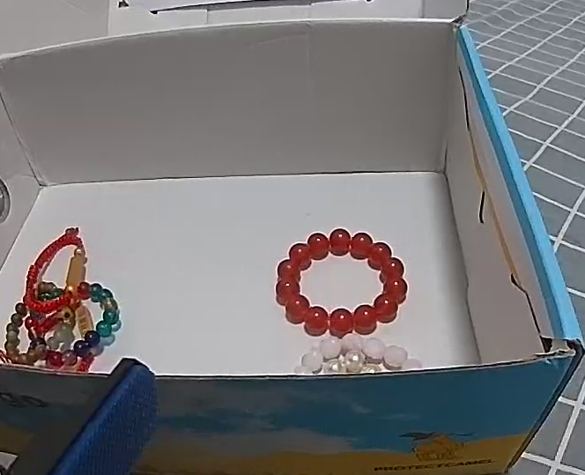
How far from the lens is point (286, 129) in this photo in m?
0.37

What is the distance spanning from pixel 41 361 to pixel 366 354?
195 millimetres

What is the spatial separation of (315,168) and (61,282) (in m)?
0.20

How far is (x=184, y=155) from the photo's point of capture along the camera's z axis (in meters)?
0.39

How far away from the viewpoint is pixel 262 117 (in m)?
0.36

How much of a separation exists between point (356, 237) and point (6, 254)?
0.26m

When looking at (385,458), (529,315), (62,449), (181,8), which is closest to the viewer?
(62,449)

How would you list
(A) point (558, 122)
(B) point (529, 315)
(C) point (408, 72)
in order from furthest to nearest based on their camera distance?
1. (A) point (558, 122)
2. (C) point (408, 72)
3. (B) point (529, 315)

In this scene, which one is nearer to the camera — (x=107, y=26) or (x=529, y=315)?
(x=529, y=315)

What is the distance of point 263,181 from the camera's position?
0.40 m

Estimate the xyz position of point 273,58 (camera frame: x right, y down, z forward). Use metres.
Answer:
(-0.014, -0.112, 0.331)

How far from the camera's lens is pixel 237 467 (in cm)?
22.3

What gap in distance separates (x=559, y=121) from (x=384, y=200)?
207mm

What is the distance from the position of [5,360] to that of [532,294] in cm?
30.8

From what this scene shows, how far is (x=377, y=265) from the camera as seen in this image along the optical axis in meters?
0.33

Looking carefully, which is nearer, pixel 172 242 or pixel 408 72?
pixel 408 72

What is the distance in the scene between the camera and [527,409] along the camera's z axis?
17.5 centimetres

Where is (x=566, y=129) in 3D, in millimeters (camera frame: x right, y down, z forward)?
(241, -96, 429)

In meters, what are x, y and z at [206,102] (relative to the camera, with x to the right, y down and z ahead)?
(-0.060, -0.090, 0.358)

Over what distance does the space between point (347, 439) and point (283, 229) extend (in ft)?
0.61

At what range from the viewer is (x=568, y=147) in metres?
0.41

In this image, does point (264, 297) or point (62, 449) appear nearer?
point (62, 449)

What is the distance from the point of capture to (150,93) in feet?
1.17
